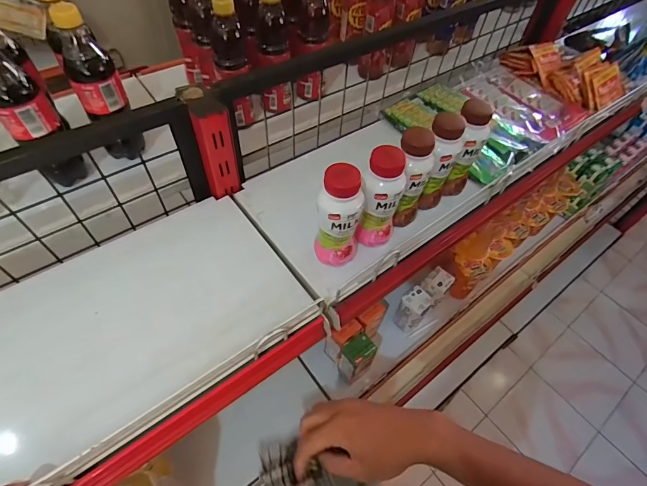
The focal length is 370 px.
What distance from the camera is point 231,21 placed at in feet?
1.701

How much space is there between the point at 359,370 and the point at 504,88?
2.025ft

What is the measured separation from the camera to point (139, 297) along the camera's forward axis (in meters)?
0.453

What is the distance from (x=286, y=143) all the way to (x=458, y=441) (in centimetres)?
49.8

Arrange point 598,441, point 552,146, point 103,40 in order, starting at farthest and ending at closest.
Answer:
point 103,40, point 598,441, point 552,146

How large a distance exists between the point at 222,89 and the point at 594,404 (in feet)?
5.883

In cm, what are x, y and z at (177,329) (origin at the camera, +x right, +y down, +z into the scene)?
(-17.6, 10.4, 44.5)

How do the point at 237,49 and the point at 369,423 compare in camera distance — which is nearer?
the point at 369,423

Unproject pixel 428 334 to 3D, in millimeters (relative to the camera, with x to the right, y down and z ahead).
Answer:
(205, 180, 726)

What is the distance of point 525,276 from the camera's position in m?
1.229

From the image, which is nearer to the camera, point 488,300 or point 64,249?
point 64,249

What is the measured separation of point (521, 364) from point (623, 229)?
2.864 ft

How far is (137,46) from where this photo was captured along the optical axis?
2229 millimetres

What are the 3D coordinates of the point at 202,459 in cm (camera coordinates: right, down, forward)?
(-19.5, 34.9, 59.7)

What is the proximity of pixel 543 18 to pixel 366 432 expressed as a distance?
951 mm

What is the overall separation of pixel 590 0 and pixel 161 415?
1254 mm

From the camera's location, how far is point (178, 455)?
0.583 m

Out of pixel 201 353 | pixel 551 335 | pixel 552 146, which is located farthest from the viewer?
pixel 551 335

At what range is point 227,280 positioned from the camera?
0.484 metres

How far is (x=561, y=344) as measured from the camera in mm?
1565

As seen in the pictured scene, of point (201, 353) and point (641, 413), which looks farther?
point (641, 413)

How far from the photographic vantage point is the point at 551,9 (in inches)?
31.99

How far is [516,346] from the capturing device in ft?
5.001
